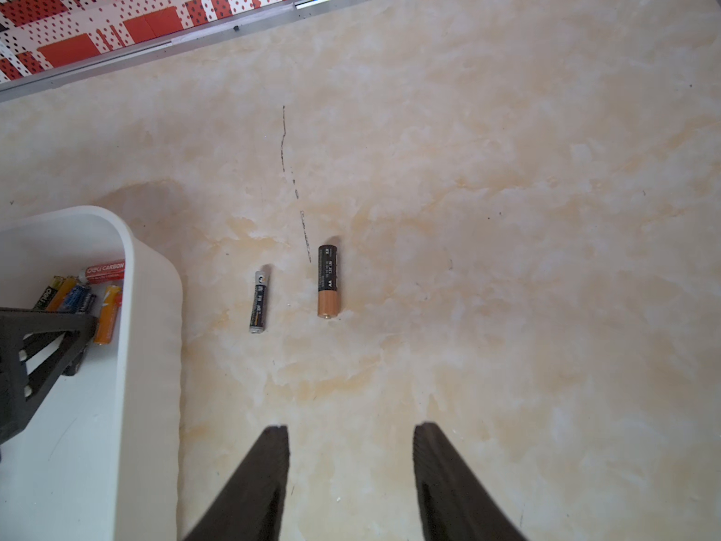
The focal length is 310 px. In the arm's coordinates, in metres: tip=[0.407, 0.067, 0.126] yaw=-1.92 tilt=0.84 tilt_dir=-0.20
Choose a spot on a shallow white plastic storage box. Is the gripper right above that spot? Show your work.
Shallow white plastic storage box: at (80, 489)
Going straight down, the gripper lands at: (376, 424)
Offset right in the image ≈ -0.205 m
Offset up in the image ≈ -0.042 m
Image right, in the arm's axes = (cos(yaw), sin(yaw)) = (cos(-1.92), sin(-1.92)) = (-0.342, -0.940)
Image up, in the arm's axes = (-sin(yaw), cos(yaw)) = (0.940, -0.342)
Move = offset right * image right + offset up * image up = -0.205 * (-0.342, -0.940) + (-0.042) * (0.940, -0.342) = (0.031, 0.207) m
Target = tip + move = (0.407, 0.067) + (0.031, 0.207) = (0.438, 0.274) m
Distance to move = sqrt(0.031^2 + 0.207^2) = 0.209 m
Lined up (within 0.02 m)? 0.209 >= 0.02, so no
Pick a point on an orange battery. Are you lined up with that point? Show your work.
Orange battery: at (114, 291)
Going straight down, the gripper lands at: (376, 424)
Offset right in the image ≈ -0.207 m
Offset up in the image ≈ 0.089 m
Image right, in the arm's axes = (cos(yaw), sin(yaw)) = (cos(-1.92), sin(-1.92)) = (-0.342, -0.940)
Image up, in the arm's axes = (-sin(yaw), cos(yaw)) = (0.940, -0.342)
Move = offset right * image right + offset up * image up = -0.207 * (-0.342, -0.940) + 0.089 * (0.940, -0.342) = (0.154, 0.164) m
Target = tip + move = (0.407, 0.067) + (0.154, 0.164) = (0.561, 0.231) m
Distance to move = sqrt(0.154^2 + 0.164^2) = 0.225 m
Lined up (within 0.02 m)? 0.225 >= 0.02, so no
